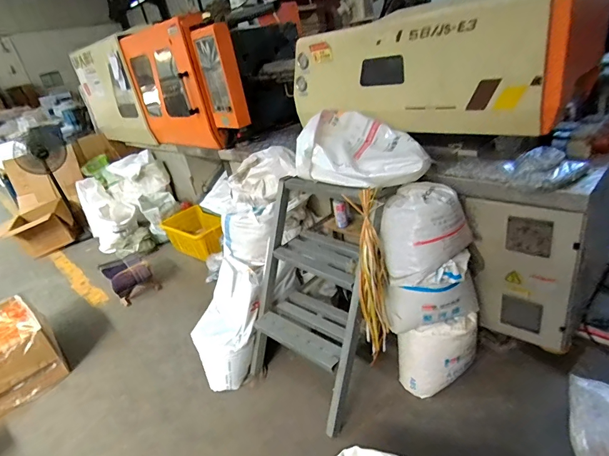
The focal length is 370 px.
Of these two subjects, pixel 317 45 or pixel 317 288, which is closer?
pixel 317 45

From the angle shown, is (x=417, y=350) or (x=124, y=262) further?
(x=124, y=262)

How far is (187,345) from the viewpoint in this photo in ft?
6.21

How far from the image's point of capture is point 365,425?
4.931 ft

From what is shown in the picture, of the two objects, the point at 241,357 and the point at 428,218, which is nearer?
the point at 428,218

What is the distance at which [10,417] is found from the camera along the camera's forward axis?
1.71 metres

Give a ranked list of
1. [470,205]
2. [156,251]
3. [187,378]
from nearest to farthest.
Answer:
[470,205], [187,378], [156,251]

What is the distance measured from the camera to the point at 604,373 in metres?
1.50

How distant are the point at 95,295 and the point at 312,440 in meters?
1.67

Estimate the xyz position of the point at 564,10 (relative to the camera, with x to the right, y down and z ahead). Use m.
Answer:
(0.764, -0.639, 1.093)

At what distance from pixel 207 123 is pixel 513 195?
5.853 feet

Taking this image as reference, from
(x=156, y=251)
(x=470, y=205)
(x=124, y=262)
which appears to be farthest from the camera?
(x=156, y=251)

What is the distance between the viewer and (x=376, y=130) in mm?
1559

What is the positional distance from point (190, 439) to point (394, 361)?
0.95 m

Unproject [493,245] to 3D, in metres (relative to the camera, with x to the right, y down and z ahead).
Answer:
(0.725, 0.066, 1.424)

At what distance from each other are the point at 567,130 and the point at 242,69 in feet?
6.12

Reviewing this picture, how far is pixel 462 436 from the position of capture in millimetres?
1418

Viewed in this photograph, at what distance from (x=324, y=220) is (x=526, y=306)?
93.8 cm

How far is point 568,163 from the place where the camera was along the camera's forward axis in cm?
125.0

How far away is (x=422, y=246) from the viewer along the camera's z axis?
1.29 m

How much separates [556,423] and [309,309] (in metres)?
1.03

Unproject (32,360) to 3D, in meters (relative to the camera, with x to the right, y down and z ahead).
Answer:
(-1.294, 0.628, 1.766)

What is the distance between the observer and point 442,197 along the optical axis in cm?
132.5
